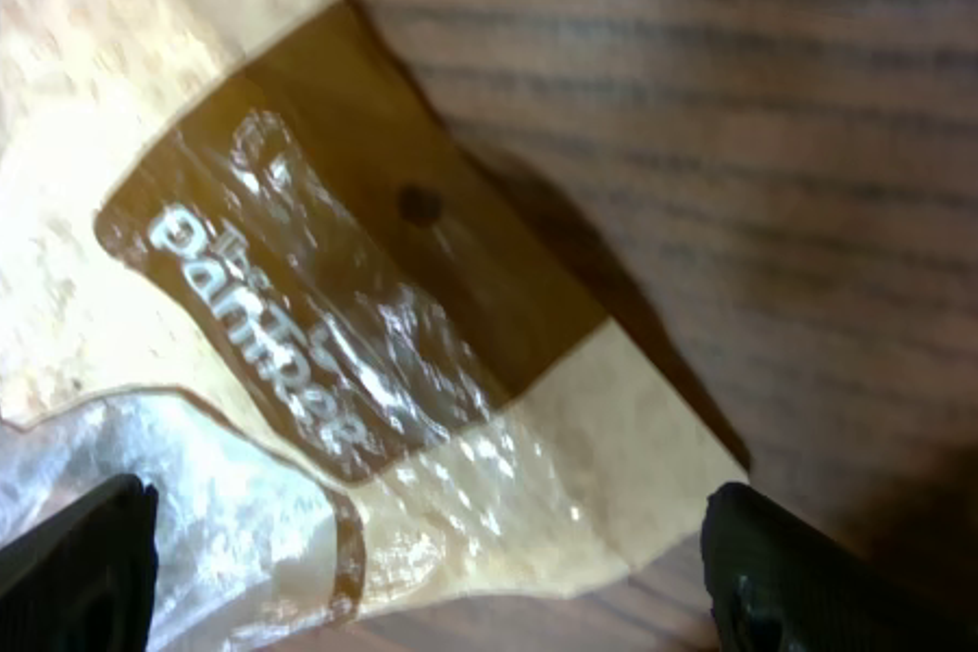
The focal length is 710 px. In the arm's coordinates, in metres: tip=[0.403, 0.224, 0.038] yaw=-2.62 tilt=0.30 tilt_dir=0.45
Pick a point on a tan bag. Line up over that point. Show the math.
Tan bag: pixel (305, 307)
Spot straight below the gripper: (496, 404)
Error right in the picture ≈ -0.033 m
Error up in the picture ≈ 0.014 m
Picture right, in the arm's axes = (cos(yaw), sin(yaw)) = (cos(-2.62), sin(-2.62)) = (-0.867, -0.498)
Picture up, in the arm's axes = (-sin(yaw), cos(yaw)) = (0.498, -0.867)
Move = error right · picture right + error up · picture up = -0.033 · (-0.867, -0.498) + 0.014 · (0.498, -0.867) = (0.036, 0.004) m
Target = tip + move = (0.403, 0.224) + (0.036, 0.004) = (0.439, 0.228) m
Length of the move = √(0.036² + 0.004²) = 0.036 m
Lined up to begin with (within 0.02 m)? 0.036 ≥ 0.02, so no
